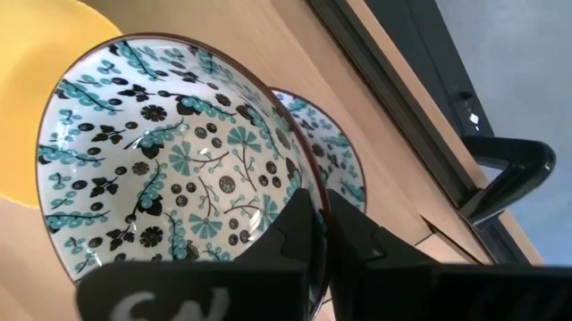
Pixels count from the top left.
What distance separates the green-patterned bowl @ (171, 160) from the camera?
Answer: 160 mm.
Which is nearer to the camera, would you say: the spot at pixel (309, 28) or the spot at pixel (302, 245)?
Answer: The spot at pixel (302, 245).
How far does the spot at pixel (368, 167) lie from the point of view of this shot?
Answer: 221 mm.
